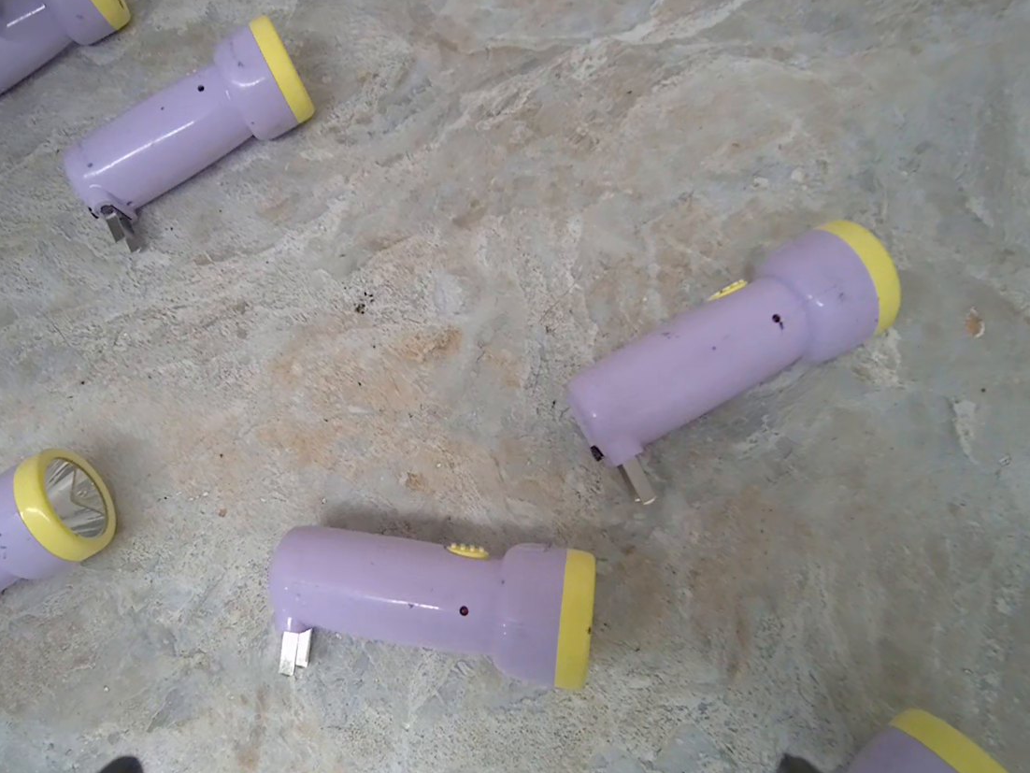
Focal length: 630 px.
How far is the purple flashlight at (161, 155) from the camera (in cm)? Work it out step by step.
Physical size ≈ 12.3 cm
Edge pixels: (89, 209), (291, 60)
Size in pixels = √((291 - 89)² + (209 - 60)²) = 251 px
Distance from the camera = focal length · physical size / size in pixels = 630 · 12.3 / 251 = 30.9 cm
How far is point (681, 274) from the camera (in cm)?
28.8
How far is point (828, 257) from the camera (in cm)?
23.4
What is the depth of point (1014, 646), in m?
0.230
